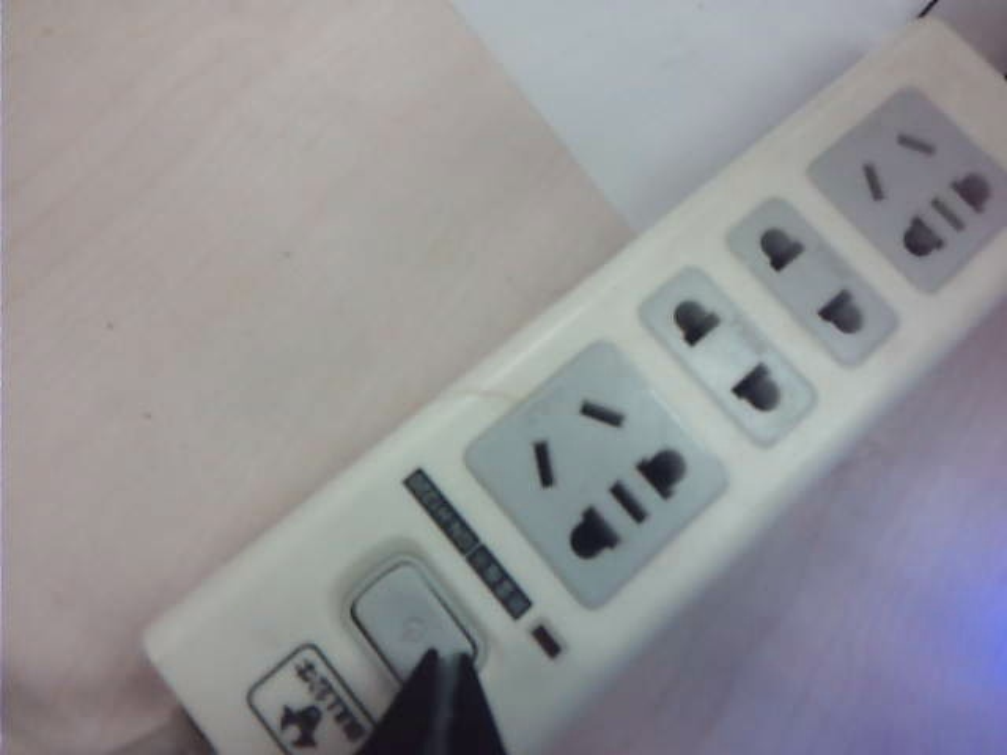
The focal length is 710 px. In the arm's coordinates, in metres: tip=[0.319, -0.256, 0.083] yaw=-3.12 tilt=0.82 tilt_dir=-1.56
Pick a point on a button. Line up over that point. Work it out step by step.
Button: pixel (400, 612)
Spot straight below the gripper: (455, 657)
Error right in the picture ~ -0.009 m
Error up in the picture ~ 0.006 m
Picture right, in the arm's axes = (cos(yaw), sin(yaw)) = (cos(-3.12), sin(-3.12)) = (-1.000, -0.022)
Picture up, in the arm's axes = (-sin(yaw), cos(yaw)) = (0.022, -1.000)
Move = error right * picture right + error up * picture up = -0.009 * (-1.000, -0.022) + 0.006 * (0.022, -1.000) = (0.009, -0.006) m
New position = tip + move = (0.319, -0.256) + (0.009, -0.006) = (0.328, -0.262) m
Distance to move = sqrt(0.009**2 + (-0.006)**2) = 0.011 m
Lined up before the move (within 0.02 m)? 0.011 < 0.02, so yes
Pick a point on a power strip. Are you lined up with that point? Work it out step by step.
Power strip: pixel (540, 519)
Spot straight below the gripper: (455, 657)
Error right in the picture ~ 0.012 m
Error up in the picture ~ 0.022 m
Picture right, in the arm's axes = (cos(yaw), sin(yaw)) = (cos(-3.12), sin(-3.12)) = (-1.000, -0.022)
Picture up, in the arm's axes = (-sin(yaw), cos(yaw)) = (0.022, -1.000)
Move = error right * picture right + error up * picture up = 0.012 * (-1.000, -0.022) + 0.022 * (0.022, -1.000) = (-0.012, -0.022) m
New position = tip + move = (0.319, -0.256) + (-0.012, -0.022) = (0.307, -0.278) m
Distance to move = sqrt((-0.012)**2 + (-0.022)**2) = 0.025 m
Lined up (within 0.02 m)? 0.025 >= 0.02, so no
